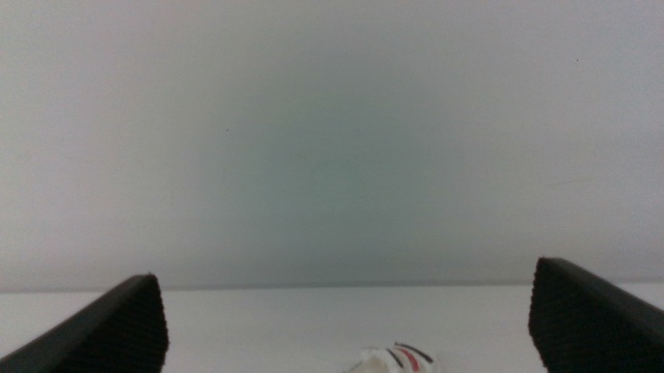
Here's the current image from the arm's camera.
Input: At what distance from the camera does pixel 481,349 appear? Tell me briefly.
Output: Looks like 487 mm.
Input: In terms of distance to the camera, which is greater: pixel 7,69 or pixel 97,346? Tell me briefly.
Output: That would be pixel 7,69.
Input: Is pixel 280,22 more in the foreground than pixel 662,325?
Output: No.
